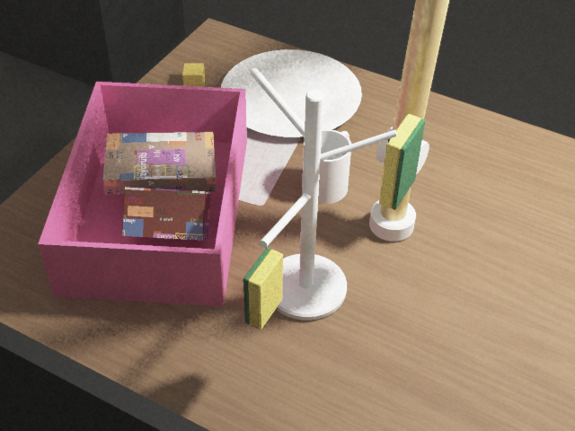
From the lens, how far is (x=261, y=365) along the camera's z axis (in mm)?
1211

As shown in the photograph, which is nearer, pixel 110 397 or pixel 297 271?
pixel 110 397

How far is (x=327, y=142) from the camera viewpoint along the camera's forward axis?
1440 mm

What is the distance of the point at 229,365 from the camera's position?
3.975ft

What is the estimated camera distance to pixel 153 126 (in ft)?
4.99

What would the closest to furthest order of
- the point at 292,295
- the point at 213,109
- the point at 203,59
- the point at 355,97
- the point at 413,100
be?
the point at 413,100
the point at 292,295
the point at 213,109
the point at 355,97
the point at 203,59

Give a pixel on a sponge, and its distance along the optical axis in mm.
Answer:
(402, 162), 1106 mm

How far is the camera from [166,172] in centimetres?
135.6

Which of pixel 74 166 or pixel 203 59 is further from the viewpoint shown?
pixel 203 59

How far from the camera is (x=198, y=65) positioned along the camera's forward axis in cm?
164.2

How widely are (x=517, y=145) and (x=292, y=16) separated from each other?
161.6cm

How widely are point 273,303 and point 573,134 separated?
5.776 feet

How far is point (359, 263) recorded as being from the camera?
1347mm

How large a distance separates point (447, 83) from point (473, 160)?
4.219 feet

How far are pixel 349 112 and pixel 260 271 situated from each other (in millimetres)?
610

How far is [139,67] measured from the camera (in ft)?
9.02

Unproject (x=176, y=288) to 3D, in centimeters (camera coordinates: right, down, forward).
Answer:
(-16.5, 10.9, 125.9)

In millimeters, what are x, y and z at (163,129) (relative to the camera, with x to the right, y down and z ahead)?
(-224, -155, 1527)
